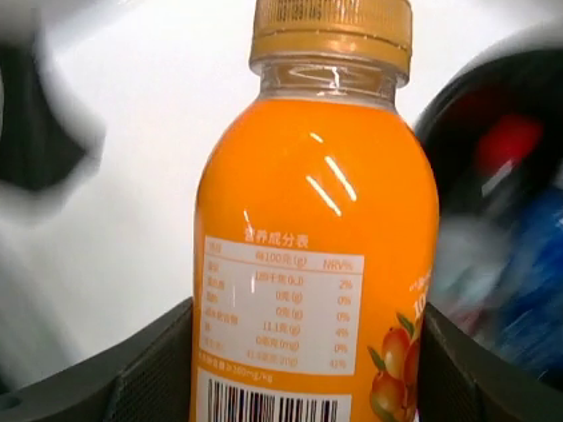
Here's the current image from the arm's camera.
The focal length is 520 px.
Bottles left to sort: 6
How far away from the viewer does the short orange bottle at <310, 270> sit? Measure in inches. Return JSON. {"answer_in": 4.1}
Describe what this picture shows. A close-up of an orange bottle with Chinese text and fruit pictures on its label, held between dark gripper fingers over a pale surface with blurry objects in the background.
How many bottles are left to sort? There are 6 bottles left to sort.
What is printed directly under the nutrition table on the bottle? A barcode is under the nutrition table, below a line of small text.
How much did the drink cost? I can't tell the price of the drink from this photo.
